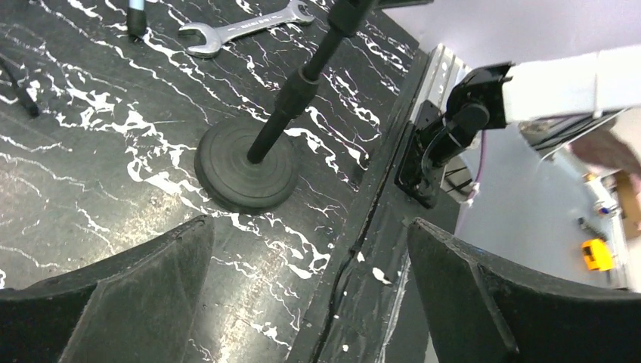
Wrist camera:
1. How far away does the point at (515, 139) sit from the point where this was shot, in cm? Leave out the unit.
66.4
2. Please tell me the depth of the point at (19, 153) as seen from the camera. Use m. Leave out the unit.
0.260
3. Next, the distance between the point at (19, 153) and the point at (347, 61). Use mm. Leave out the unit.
416
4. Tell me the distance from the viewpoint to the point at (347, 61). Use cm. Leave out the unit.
50.8
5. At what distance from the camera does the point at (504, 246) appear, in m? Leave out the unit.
0.505
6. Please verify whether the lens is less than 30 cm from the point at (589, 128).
nope
